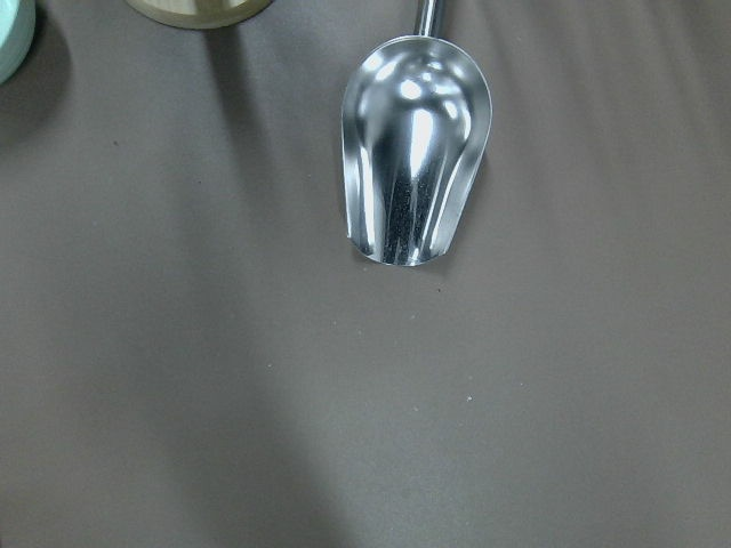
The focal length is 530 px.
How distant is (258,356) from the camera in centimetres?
37.0

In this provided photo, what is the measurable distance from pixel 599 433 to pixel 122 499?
336 millimetres

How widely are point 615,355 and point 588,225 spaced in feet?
0.313

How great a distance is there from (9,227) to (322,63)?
0.249 meters

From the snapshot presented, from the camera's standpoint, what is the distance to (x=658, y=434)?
1.238 ft

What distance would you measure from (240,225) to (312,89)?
0.110 meters

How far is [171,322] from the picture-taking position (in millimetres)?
369

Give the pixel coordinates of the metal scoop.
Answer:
(417, 154)

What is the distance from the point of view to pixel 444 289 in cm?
37.6

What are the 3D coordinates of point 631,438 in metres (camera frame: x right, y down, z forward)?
(0.189, 0.119, 0.377)

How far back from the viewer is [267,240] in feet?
1.225

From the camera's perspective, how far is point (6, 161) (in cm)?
37.0

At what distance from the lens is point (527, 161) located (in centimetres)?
38.2

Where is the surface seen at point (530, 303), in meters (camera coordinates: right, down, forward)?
(0.117, 0.022, 0.378)

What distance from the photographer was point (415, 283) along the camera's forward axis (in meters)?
0.376
